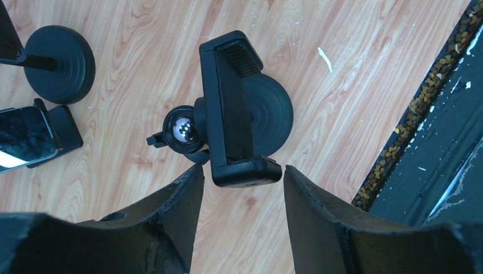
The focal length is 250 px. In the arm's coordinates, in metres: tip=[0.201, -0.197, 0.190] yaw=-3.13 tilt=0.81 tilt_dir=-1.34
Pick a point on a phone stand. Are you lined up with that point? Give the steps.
Phone stand: at (56, 57)
Where the gripper would land if lowered vertically: (243, 168)
Offset right in the image ≈ -0.313 m
Offset up in the image ≈ 0.110 m
Image right, in the arm's axes = (cos(yaw), sin(yaw)) = (cos(-3.13), sin(-3.13)) = (-1.000, -0.012)
Image up, in the arm's axes = (-sin(yaw), cos(yaw)) = (0.012, -1.000)
Move = offset right × image right + offset up × image up = -0.313 × (-1.000, -0.012) + 0.110 × (0.012, -1.000) = (0.314, -0.106) m
Target = tip + move = (0.201, -0.197) + (0.314, -0.106) = (0.515, -0.303) m
Length of the move = √(0.314² + (-0.106)²) = 0.331 m
Lined up (within 0.02 m)? 0.331 ≥ 0.02, so no
